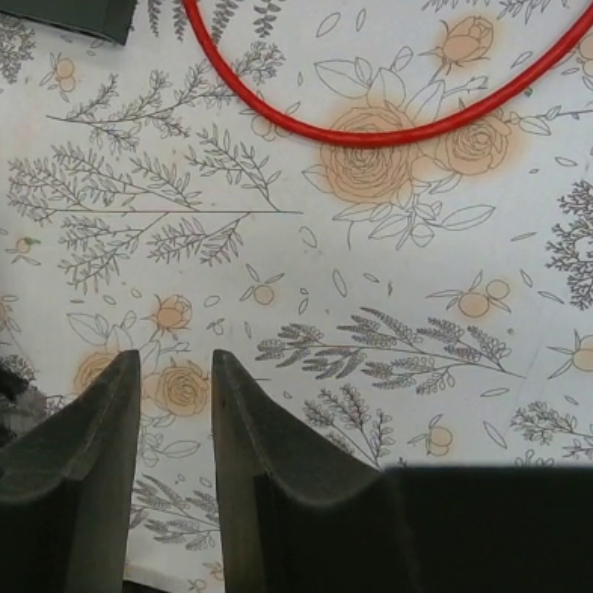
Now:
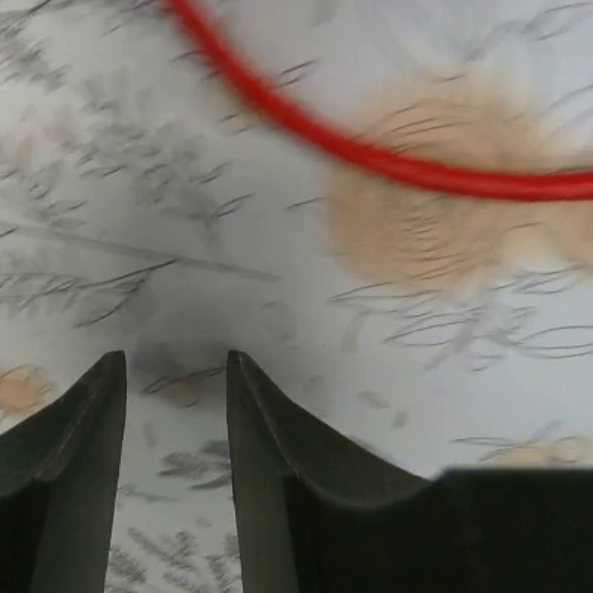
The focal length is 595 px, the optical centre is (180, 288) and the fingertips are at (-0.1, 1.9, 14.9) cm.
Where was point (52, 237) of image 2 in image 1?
[185, 214]
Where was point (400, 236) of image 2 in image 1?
[360, 175]
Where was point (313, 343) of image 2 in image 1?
[329, 247]
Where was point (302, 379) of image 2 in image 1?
[329, 272]
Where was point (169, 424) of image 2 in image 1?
[257, 320]
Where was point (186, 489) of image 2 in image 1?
[274, 368]
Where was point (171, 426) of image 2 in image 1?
[258, 321]
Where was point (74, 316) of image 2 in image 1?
[200, 256]
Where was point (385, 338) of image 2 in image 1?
[368, 236]
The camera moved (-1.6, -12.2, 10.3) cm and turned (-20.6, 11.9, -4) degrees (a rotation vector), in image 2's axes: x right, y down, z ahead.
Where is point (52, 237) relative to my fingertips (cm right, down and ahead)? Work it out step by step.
Same point in image 1: (185, 214)
Lens distortion: small
With the camera's turn undone = (185, 214) rotated by (20.6, -11.9, 4) degrees = (66, -33)
Disparity in y = -33 - 237 = -270 px
Pixels from centre = -33 - 288 = -321 px
Depth = (focal length * move down - pixels from centre * move ahead) / disparity = (595 * (-12.2) - (-321) * 10.3) / (-270) = (-7259 - (-3306.3)) / (-270) = -3952.7 / (-270) = 14.6 cm
Right of the camera = (x - centre x) * depth / focal length = (52 - 180) * 14.6 / 595 = -3.1 cm
Down from the camera = (y - centre y) * depth / focal length = (237 - 288) * 14.6 / 595 = -1.3 cm
From the fingertips = (right, down, depth) - fingertips = (-3.1, -1.3, 14.6) - (-0.1, 1.9, 14.9) = (-3.0, -3.2, -0.3) cm
If I closed now, would that point be between the fingertips? no
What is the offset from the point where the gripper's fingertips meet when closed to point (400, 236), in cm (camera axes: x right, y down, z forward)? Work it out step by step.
Same point in image 1: (360, 175)
Lens distortion: small
With the camera's turn undone = (360, 175) rotated by (20.6, -11.9, 4) degrees = (262, -53)
Disparity in y = -53 - 236 = -289 px
Pixels from centre = -53 - 288 = -341 px
Depth = (focal length * move down - pixels from centre * move ahead) / disparity = (595 * (-12.2) - (-341) * 10.3) / (-289) = (-7259 - (-3512.3)) / (-289) = -3746.7 / (-289) = 13.0 cm
Right of the camera = (x - centre x) * depth / focal length = (400 - 180) * 13.0 / 595 = 4.8 cm
Down from the camera = (y - centre y) * depth / focal length = (236 - 288) * 13.0 / 595 = -1.1 cm
From the fingertips = (right, down, depth) - fingertips = (4.8, -1.1, 13.0) - (-0.1, 1.9, 14.9) = (4.9, -3.0, -1.9) cm
If I closed now, would that point be between the fingertips? no
